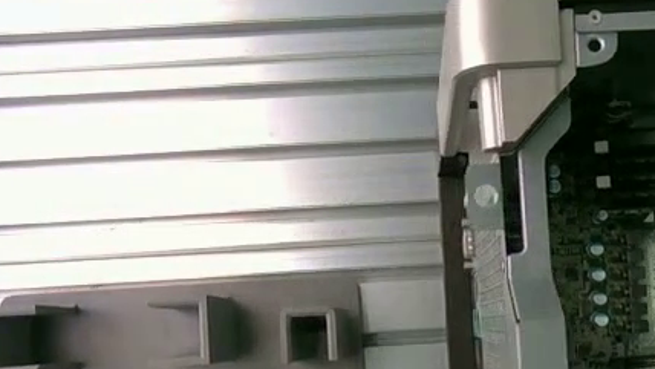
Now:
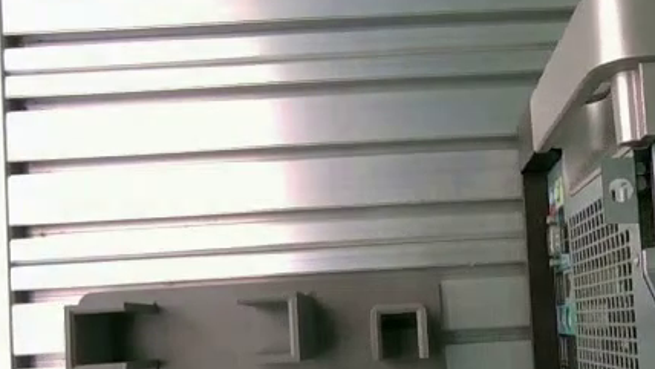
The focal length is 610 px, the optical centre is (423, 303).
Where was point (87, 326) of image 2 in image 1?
[3, 329]
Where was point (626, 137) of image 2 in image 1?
[490, 143]
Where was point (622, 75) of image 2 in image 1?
[485, 82]
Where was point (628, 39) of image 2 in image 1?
[486, 45]
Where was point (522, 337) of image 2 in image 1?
[442, 339]
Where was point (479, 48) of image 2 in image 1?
[401, 51]
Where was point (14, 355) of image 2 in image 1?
out of view
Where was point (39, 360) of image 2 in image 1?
out of view
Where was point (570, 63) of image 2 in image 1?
[446, 69]
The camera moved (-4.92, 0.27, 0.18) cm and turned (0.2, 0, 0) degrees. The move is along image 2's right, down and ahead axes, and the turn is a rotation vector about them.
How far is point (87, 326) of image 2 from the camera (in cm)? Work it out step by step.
Same point in image 1: (3, 329)
Lens distortion: too large to triangulate
Estimated depth ≈ 33.7 cm
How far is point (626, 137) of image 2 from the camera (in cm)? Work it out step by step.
Same point in image 1: (490, 143)
Lens distortion: small
Without the rotation = (490, 143) rotated by (-0.2, 0, 0) degrees = (490, 145)
Disparity in x = 490 − 626 = -136 px
Pixels from centre = 490 − 423 = 67 px
Depth = (focal length × move right − pixels from centre × move ahead) ÷ disparity = (610 × (-4.92) − 67 × 0.18) ÷ (-136) = (-3001.2 − 12.06) ÷ (-136) = -3013.26 ÷ (-136) = 22.2 cm
